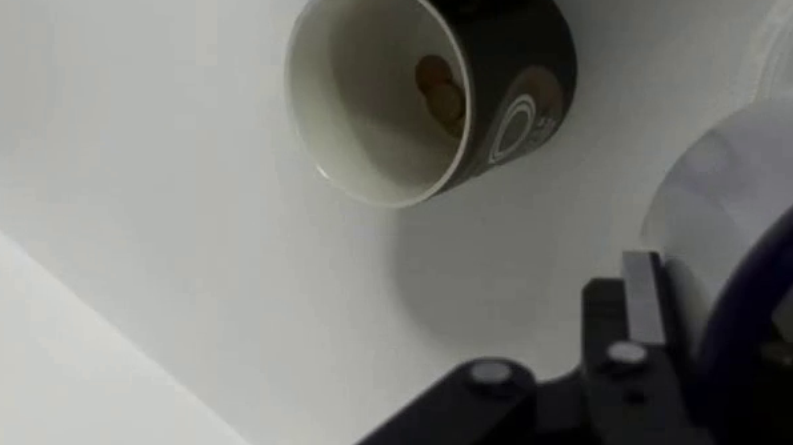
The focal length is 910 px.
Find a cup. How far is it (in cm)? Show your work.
Position in the image: (396, 39)
Edge pixels: (300, 136), (554, 2)
Size in the image = sqrt((554 - 300)^2 + (136 - 2)^2) = 287 px
Real size: about 11.9 cm
Distance = focal length * real size / size in the image = 910 * 11.9 / 287 = 37.7 cm
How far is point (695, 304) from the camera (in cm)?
14.7
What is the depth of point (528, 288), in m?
0.44
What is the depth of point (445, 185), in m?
0.34
